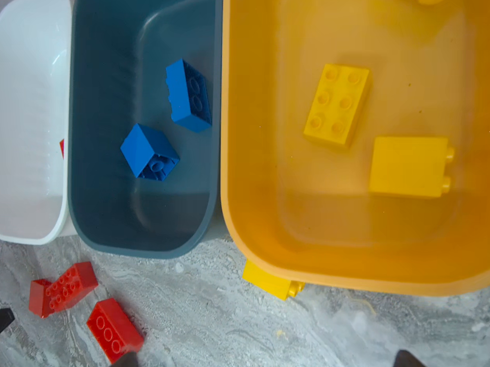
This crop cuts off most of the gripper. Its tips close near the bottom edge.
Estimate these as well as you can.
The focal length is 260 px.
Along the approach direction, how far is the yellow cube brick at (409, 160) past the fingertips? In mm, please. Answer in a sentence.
Along the gripper's pointing direction, the yellow cube brick at (409, 160) lies ahead of the fingertips by 90 mm.

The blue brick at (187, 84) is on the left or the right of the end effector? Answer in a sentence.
Relative to the end effector, the blue brick at (187, 84) falls on the left.

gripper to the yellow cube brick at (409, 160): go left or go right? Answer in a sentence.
Horizontally, the yellow cube brick at (409, 160) is offset from the gripper to the right.

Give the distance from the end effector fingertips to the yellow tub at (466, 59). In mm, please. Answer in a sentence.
The straight-line distance between the gripper tips and the yellow tub at (466, 59) is 210 mm.

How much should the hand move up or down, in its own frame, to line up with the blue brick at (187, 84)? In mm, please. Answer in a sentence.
The up/down offset of the blue brick at (187, 84) from the tool axis, in the gripper's frame, is 80 mm up.

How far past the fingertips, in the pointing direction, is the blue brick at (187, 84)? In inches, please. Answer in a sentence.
The fingertips would come level with the blue brick at (187, 84) after a forward move of 7.5 in.

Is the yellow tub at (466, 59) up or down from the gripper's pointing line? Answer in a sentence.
For pointing at the yellow tub at (466, 59), the required vertical shift in the gripper's own frame is up.

